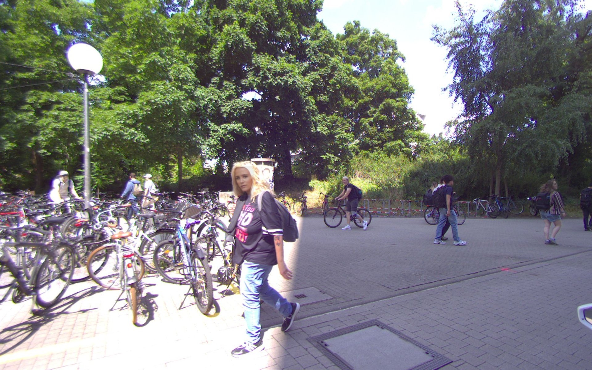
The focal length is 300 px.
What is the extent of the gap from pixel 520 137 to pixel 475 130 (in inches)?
88.3

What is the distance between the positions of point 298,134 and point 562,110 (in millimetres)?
13386

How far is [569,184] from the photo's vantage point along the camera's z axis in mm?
21745

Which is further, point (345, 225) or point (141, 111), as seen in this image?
point (141, 111)

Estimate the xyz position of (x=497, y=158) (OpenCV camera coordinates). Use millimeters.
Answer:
(10497, -1449, 16026)

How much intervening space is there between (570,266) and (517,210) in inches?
518

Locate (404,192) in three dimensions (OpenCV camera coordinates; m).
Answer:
(6.24, 0.30, 17.81)

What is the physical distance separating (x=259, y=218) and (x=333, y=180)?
17.4 m

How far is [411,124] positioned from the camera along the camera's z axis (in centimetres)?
2887

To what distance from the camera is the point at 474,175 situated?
16.5 meters

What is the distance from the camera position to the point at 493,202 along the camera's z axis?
52.2 ft

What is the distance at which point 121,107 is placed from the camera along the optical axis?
13.3 m

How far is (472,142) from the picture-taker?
52.1ft

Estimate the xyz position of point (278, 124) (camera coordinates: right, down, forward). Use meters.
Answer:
(-1.07, -3.29, 16.44)

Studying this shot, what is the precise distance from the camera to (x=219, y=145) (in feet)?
48.7

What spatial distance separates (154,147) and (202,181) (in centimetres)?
729

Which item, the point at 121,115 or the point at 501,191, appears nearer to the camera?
the point at 121,115

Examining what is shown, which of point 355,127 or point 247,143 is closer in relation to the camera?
point 247,143

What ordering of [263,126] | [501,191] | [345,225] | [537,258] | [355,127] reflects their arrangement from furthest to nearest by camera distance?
[355,127] > [501,191] > [263,126] > [345,225] > [537,258]

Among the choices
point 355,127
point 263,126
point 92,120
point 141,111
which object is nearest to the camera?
point 141,111

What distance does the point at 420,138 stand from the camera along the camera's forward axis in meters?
27.8

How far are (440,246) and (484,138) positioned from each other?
40.0 ft

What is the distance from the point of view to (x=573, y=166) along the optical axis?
2201 cm
